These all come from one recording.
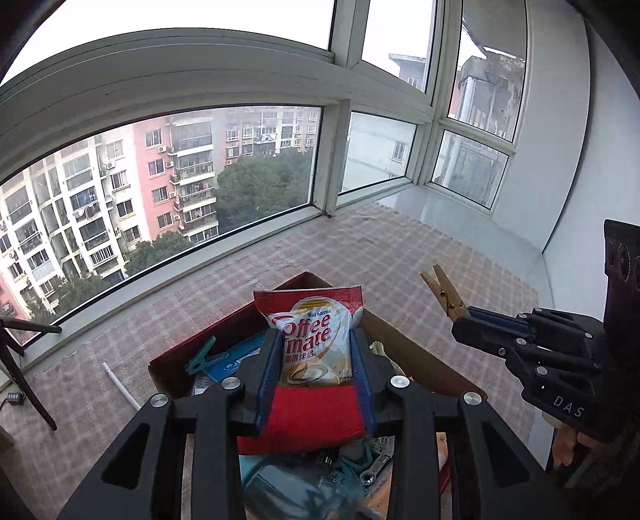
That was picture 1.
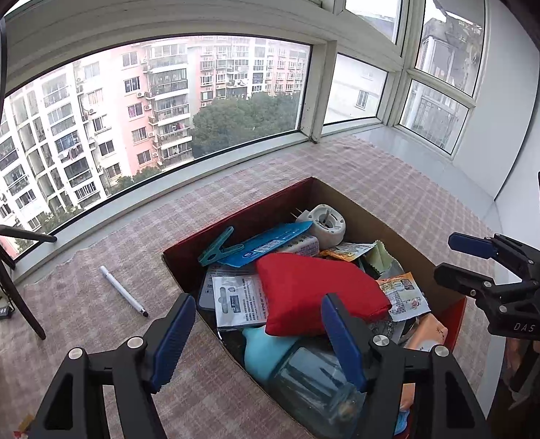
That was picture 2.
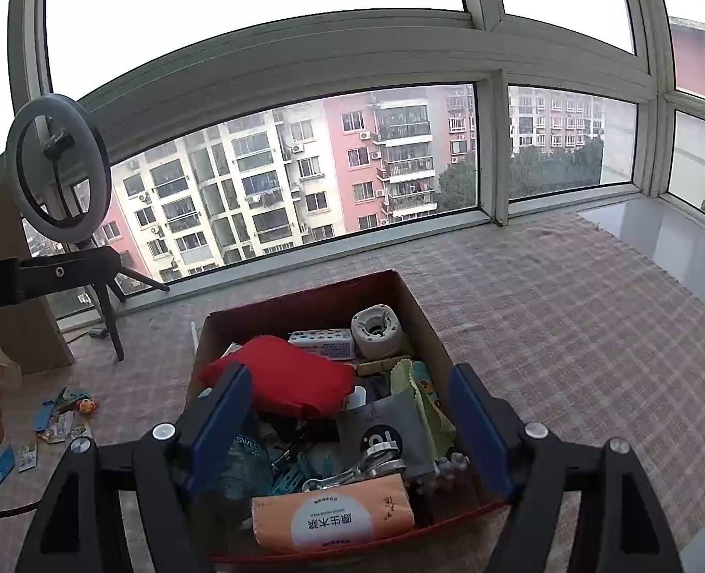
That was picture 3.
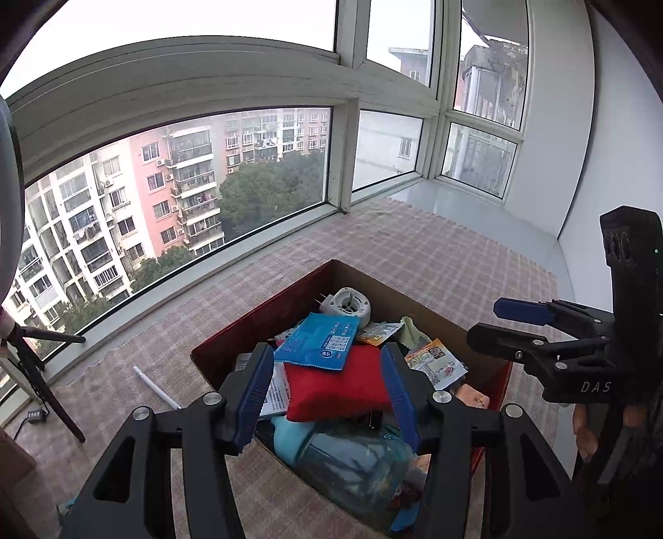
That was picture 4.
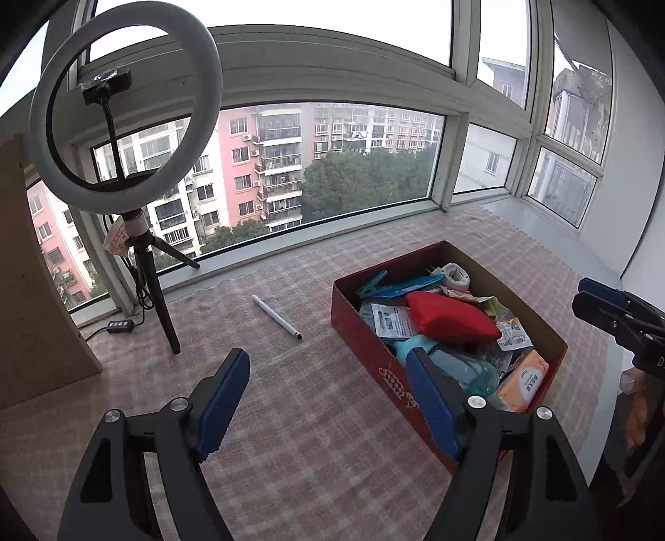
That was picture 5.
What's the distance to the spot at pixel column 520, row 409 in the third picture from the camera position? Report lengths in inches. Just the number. 11.8
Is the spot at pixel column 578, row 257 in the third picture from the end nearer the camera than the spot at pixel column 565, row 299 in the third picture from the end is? no
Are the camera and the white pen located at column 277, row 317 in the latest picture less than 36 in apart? yes
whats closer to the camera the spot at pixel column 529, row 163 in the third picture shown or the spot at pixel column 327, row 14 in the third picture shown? spot at pixel column 327, row 14 in the third picture shown
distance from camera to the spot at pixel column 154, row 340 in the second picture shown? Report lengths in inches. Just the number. 2.7
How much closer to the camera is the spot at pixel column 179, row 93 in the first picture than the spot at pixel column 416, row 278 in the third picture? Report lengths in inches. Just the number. 11.5
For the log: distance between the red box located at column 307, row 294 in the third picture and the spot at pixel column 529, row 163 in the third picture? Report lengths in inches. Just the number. 24.5
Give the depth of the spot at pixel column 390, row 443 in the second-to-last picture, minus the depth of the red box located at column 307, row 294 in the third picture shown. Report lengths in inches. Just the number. -8.9
